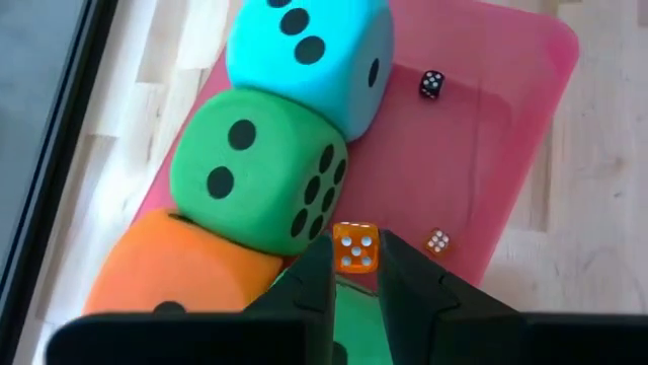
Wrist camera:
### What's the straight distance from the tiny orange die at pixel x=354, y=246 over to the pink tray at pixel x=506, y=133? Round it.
6 in

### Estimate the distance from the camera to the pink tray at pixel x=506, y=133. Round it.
8 in

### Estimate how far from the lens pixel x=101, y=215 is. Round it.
11 in

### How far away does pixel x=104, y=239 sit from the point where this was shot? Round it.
11 in

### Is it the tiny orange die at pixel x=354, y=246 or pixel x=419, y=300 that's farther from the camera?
the tiny orange die at pixel x=354, y=246

